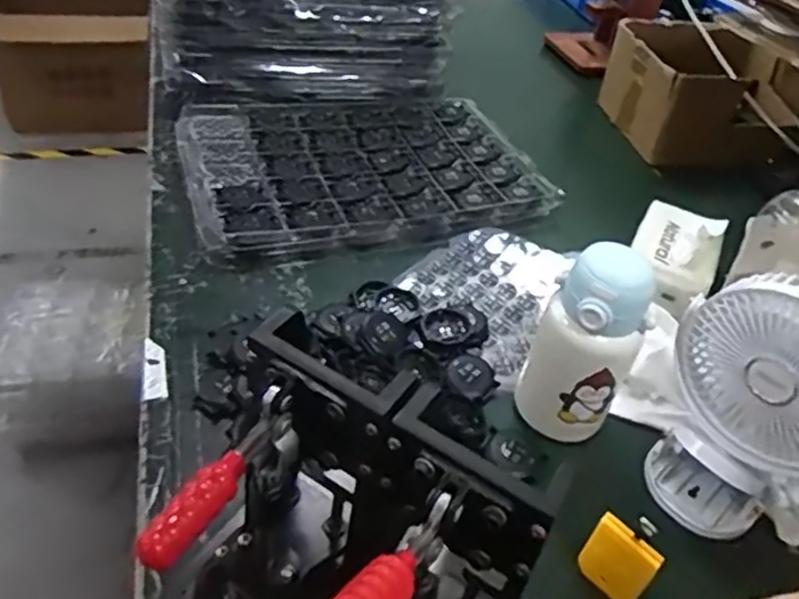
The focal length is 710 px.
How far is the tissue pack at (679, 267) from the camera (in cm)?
80.7
